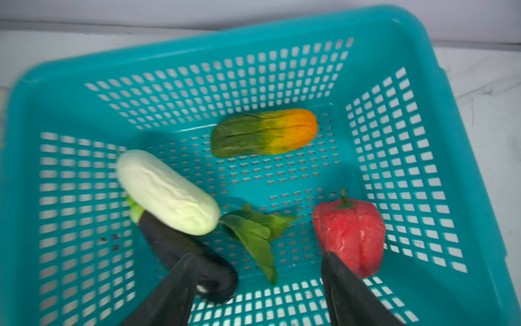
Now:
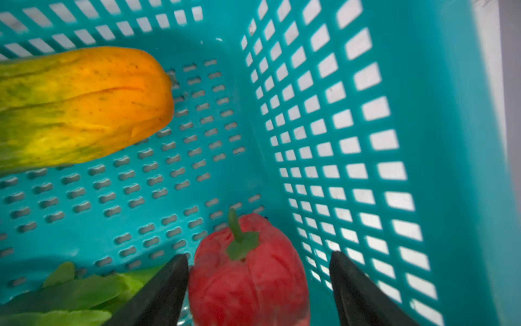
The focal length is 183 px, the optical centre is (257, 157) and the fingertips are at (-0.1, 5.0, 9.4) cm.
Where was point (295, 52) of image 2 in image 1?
[379, 106]
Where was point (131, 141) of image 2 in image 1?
[295, 148]
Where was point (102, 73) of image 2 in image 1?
[298, 119]
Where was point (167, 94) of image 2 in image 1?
[316, 129]
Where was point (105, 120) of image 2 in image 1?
[296, 137]
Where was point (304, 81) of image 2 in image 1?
[384, 119]
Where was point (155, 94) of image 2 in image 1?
[313, 129]
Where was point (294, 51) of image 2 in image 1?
[380, 107]
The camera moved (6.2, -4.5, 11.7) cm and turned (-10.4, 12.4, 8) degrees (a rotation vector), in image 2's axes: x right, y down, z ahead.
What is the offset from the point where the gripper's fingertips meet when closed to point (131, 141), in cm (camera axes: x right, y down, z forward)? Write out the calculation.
Same point in image 1: (295, 148)
Lens distortion: small
Without the rotation = (295, 148) rotated by (10.4, -12.4, -8) degrees = (251, 112)
Disparity in x = 251 − 131 = 120 px
Pixels from centre = 251 − 257 = -6 px
Depth = (focal length × move right − pixels from centre × move ahead) / disparity = (183 × 6.2 − (-6) × 11.7) / 120 = (1134.6 − (-70.2)) / 120 = 1204.8 / 120 = 10.0 cm
Right of the camera = (x − centre x) × depth / focal length = (131 − 257) × 10.0 / 183 = -6.9 cm
Down from the camera = (y − centre y) × depth / focal length = (141 − 157) × 10.0 / 183 = -0.9 cm
Offset = (right, down, depth) − fingertips = (-6.9, -0.9, 10.0) − (-0.1, 5.0, 9.4) = (-6.8, -5.9, 0.6) cm
Between the fingers? no
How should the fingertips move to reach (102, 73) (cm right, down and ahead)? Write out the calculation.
Same point in image 1: (298, 119)
Lens distortion: small
Without the rotation = (298, 119) rotated by (10.4, -12.4, -8) degrees = (251, 81)
Disparity in x = 251 − 102 = 149 px
Pixels from centre = 251 − 257 = -6 px
Depth = (focal length × move right − pixels from centre × move ahead) / disparity = (183 × 6.2 − (-6) × 11.7) / 149 = (1134.6 − (-70.2)) / 149 = 1204.8 / 149 = 8.1 cm
Right of the camera ≈ -6.8 cm
Down from the camera ≈ -3.5 cm
Offset = (right, down, depth) − fingertips = (-6.8, -3.5, 8.1) − (-0.1, 5.0, 9.4) = (-6.7, -8.5, -1.3) cm
Between the fingers? no
